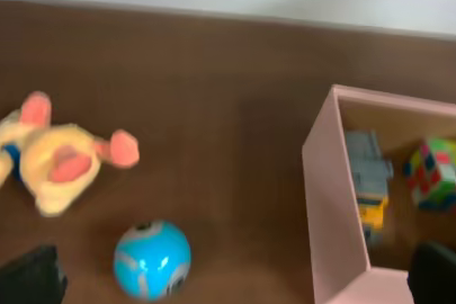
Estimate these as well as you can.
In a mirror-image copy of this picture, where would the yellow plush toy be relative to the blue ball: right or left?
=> Right
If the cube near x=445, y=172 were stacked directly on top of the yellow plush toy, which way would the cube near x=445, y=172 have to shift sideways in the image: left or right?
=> Left
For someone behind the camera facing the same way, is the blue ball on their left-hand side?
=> Yes
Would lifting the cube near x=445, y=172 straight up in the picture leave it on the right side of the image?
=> Yes
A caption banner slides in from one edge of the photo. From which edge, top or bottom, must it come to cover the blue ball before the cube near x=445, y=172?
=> Bottom
